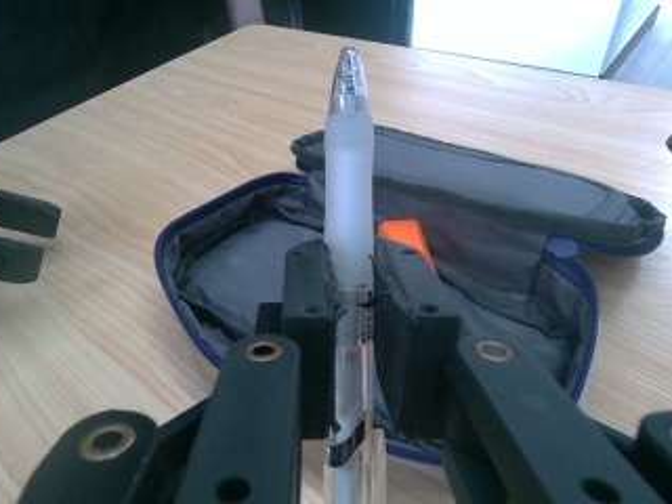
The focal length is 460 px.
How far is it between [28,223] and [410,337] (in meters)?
0.316

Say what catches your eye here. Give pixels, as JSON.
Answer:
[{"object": "clear pen", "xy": [347, 158]}]

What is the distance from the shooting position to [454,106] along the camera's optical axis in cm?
41.1

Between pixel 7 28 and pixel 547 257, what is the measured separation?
4.038 feet

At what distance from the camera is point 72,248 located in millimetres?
315

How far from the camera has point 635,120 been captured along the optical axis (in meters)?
0.371

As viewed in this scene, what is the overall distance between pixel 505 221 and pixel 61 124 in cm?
45.4

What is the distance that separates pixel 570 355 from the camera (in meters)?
0.213

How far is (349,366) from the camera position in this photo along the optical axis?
92 mm

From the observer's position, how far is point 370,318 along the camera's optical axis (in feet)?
0.312

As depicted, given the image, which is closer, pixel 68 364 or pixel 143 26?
pixel 68 364

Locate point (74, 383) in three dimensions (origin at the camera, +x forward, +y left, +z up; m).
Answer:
(0.234, 0.139, -0.070)

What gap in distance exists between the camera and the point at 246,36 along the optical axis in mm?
605

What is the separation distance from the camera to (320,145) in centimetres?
32.8

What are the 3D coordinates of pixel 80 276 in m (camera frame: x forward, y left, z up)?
(0.294, 0.170, -0.016)

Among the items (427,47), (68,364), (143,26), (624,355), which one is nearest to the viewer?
(624,355)

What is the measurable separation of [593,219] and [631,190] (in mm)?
124

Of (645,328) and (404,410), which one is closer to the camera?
(404,410)
